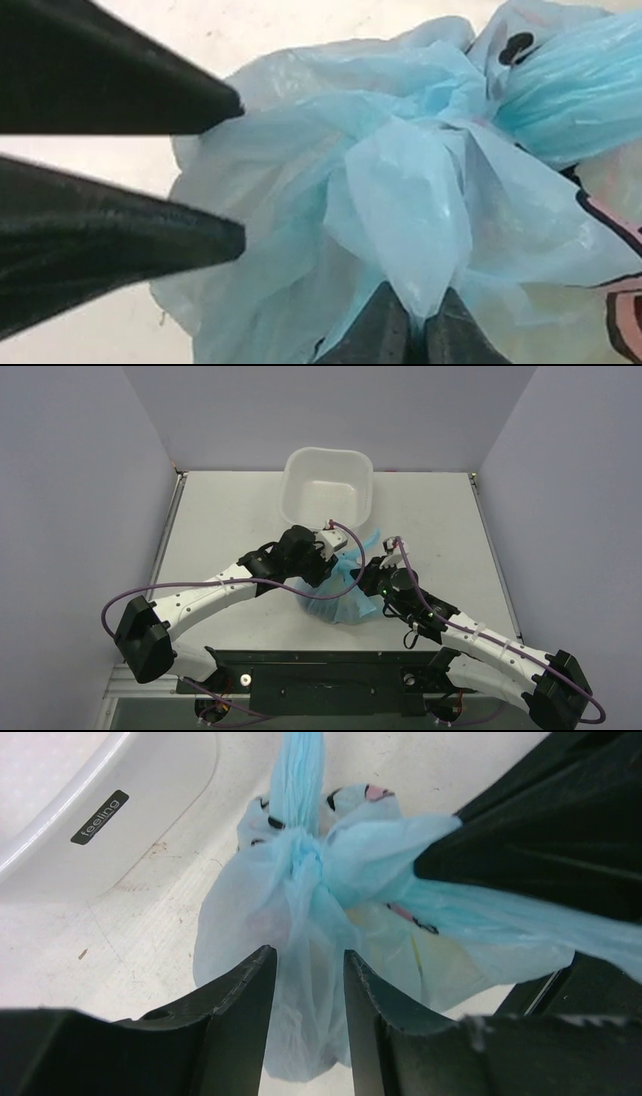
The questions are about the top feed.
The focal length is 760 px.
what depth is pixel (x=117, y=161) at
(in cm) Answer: about 48.9 centimetres
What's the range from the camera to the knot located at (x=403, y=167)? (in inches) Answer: about 6.0 inches
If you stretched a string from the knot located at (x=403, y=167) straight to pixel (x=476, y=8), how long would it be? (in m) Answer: about 0.245 metres
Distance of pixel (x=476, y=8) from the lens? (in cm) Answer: about 37.4 centimetres
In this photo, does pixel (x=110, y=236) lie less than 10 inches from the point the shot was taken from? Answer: yep
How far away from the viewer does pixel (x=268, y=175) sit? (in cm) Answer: about 19.0 centimetres
